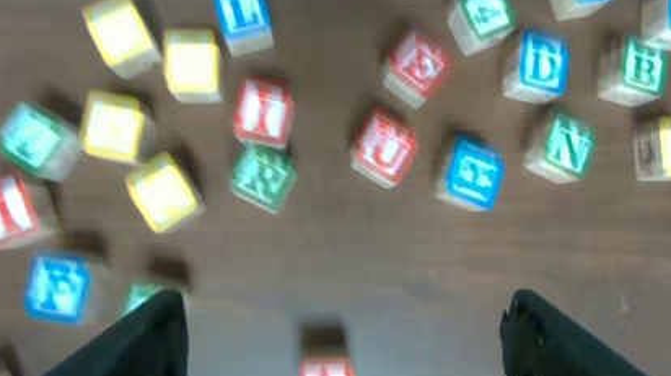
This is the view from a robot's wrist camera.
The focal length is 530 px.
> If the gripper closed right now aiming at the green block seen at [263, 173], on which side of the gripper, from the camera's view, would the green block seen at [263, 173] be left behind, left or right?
left
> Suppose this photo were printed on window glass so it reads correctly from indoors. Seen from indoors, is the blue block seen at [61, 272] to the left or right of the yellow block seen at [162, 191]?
left
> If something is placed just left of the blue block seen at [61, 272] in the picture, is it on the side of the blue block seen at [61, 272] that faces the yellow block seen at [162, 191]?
no
